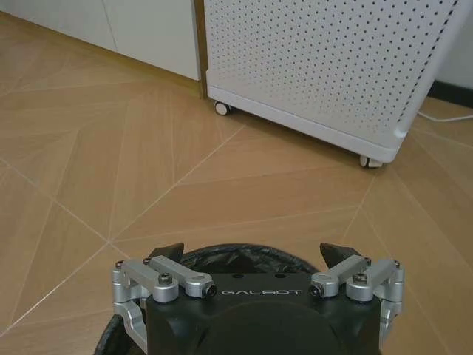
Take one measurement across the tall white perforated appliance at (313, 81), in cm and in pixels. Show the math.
Actual size ≈ 56.9 cm
Edges: (208, 81), (432, 81)
Size in pixels = 432 − 208 = 224 px
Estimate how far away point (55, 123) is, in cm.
90.1
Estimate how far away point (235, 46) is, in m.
0.74
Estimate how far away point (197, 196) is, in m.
0.70
